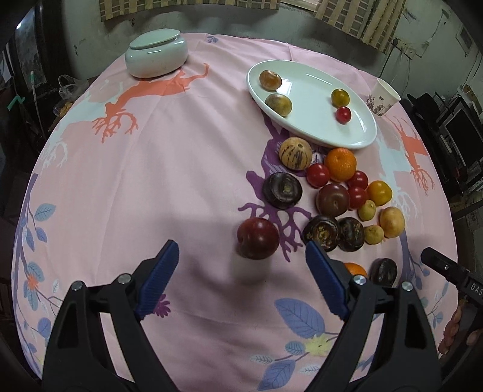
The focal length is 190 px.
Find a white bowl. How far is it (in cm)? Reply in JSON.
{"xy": [156, 52], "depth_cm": 24.5}
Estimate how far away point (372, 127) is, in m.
0.27
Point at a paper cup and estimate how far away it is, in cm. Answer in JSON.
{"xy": [383, 97], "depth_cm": 27.7}
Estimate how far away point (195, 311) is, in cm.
14.6
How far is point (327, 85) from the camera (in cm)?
33.1
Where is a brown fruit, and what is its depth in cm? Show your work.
Position in the image: (295, 151)
Endpoints: (279, 150), (312, 157)
Apparent span = sqrt((312 - 279)^2 + (157 - 150)^2) = 34 px
Physical span: about 4.0 cm
Distance from the camera = focal length * physical span / apparent span = 190 * 4.0 / 34 = 22.4 cm
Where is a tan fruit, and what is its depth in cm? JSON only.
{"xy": [373, 233], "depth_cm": 18.4}
